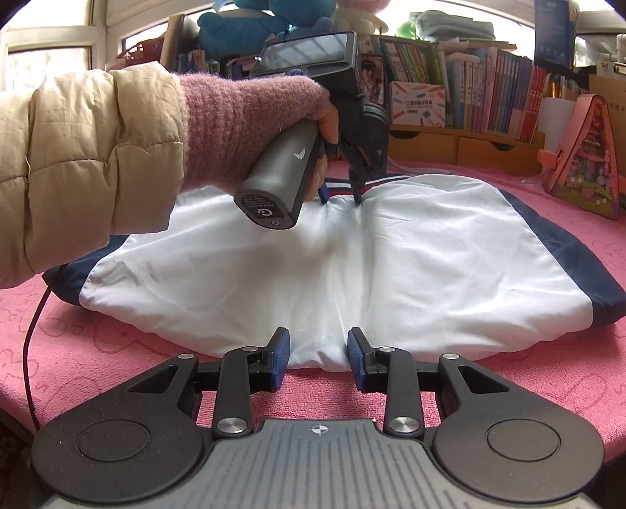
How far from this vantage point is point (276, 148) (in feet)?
0.506

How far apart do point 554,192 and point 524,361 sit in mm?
475

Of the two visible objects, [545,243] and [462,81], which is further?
[462,81]

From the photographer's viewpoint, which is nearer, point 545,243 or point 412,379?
point 412,379

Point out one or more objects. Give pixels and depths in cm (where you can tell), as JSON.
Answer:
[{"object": "pink house-shaped box", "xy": [587, 157]}, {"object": "beige sleeve", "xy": [98, 165], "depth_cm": 9.0}]

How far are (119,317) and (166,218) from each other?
7.7cm

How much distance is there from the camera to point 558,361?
5.41 inches

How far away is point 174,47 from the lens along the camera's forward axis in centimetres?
42.9

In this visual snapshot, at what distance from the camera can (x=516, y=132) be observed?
53.0 cm

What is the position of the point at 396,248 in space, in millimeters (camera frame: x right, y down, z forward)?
(50, -14, 187)

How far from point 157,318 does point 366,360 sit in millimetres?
119

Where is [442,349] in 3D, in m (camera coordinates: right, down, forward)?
(0.060, 0.039, 0.132)

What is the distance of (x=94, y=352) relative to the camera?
15.5 cm

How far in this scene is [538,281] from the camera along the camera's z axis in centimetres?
16.5

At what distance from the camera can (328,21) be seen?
17.40 inches

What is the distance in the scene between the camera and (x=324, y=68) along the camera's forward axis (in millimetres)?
169

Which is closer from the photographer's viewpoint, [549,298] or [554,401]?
[554,401]

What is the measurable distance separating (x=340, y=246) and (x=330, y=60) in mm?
137
